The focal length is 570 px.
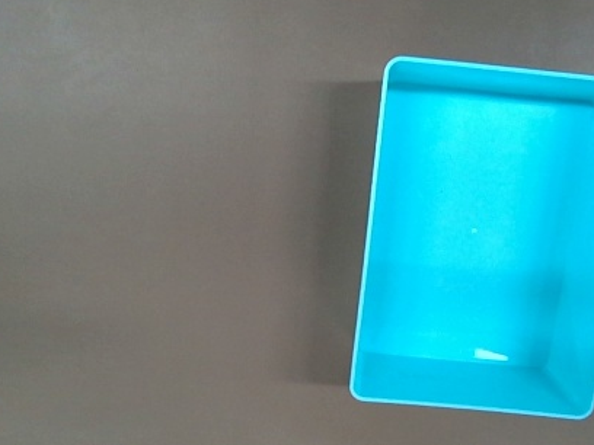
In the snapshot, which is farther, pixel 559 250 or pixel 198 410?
pixel 198 410

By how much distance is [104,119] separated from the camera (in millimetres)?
613

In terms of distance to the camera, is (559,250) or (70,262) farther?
(70,262)

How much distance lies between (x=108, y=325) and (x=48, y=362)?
0.289 feet

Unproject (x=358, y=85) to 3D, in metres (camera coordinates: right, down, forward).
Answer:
(0.064, -0.141, 0.588)

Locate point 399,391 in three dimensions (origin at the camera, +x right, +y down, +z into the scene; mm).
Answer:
(101, 168, 542)

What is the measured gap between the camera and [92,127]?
0.615 meters

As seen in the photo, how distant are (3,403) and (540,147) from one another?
0.678 m

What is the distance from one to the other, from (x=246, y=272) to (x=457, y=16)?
0.346 metres

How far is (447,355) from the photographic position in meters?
0.623

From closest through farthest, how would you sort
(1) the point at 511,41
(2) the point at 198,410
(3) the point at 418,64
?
(3) the point at 418,64
(1) the point at 511,41
(2) the point at 198,410

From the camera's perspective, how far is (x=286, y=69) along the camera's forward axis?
59.1cm

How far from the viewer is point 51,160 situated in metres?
0.623

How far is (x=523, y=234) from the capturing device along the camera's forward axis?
0.596 metres

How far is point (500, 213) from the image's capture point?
595mm

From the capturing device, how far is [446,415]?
2.089 feet

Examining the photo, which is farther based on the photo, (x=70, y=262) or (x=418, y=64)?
(x=70, y=262)

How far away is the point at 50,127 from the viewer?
0.618 metres

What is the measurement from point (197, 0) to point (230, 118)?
0.120 metres

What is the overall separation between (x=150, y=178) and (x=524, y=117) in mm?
400

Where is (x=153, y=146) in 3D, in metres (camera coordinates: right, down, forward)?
(-0.151, -0.080, 0.613)

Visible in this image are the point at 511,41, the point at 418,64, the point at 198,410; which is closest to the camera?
the point at 418,64

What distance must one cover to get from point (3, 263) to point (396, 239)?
1.438 feet
